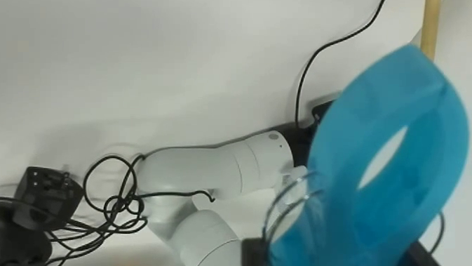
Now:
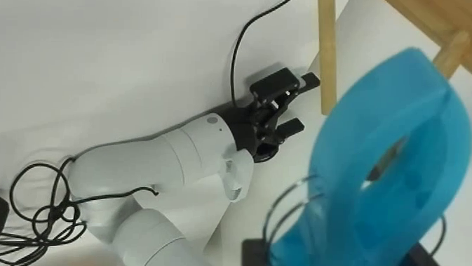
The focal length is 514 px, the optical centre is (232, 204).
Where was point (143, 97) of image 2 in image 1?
[215, 106]
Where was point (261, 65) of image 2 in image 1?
[325, 91]
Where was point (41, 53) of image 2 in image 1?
[138, 52]
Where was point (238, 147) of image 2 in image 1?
[295, 164]
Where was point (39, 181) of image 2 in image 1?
[110, 174]
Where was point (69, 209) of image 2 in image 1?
[134, 202]
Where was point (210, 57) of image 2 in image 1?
[281, 76]
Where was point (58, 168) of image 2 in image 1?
[130, 163]
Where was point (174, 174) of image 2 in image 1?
[233, 181]
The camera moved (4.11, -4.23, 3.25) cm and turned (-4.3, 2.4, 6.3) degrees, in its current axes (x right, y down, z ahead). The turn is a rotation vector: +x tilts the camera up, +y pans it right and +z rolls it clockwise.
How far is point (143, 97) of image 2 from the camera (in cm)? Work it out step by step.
In image 1: (215, 106)
Lens distortion: small
Without the rotation = (215, 106) rotated by (4.3, -2.4, -6.3) degrees = (180, 69)
Parallax in x = 180 - 143 = 37 px
Pixels from centre = 180 - 232 = -52 px
Depth = (focal length · move right - pixels from centre · move ahead) / parallax = (514 · 4.11 - (-52) · 3.25) / 37 = (2112.54 - (-169)) / 37 = 2281.54 / 37 = 61.7 cm
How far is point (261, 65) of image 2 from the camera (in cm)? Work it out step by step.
In image 1: (325, 91)
Lens distortion: small
Without the rotation = (325, 91) rotated by (4.3, -2.4, -6.3) degrees = (289, 42)
Parallax in x = 289 - 261 = 28 px
Pixels from centre = 289 - 232 = 57 px
Depth = (focal length · move right - pixels from centre · move ahead) / parallax = (514 · 4.11 - 57 · 3.25) / 28 = (2112.54 - 185.25) / 28 = 1927.29 / 28 = 68.8 cm
